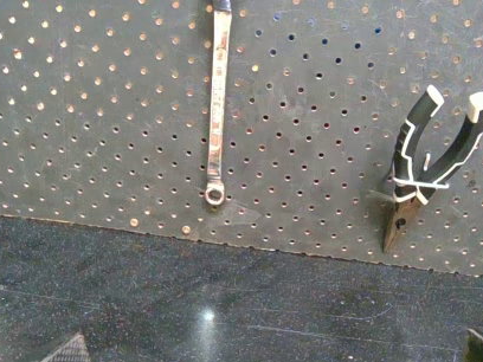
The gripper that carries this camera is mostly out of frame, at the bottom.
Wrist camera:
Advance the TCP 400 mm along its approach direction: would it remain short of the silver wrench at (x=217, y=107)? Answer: No.
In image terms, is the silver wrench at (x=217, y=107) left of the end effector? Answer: Yes.
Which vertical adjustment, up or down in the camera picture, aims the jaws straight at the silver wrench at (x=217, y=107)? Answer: Up in the wrist-cam view.
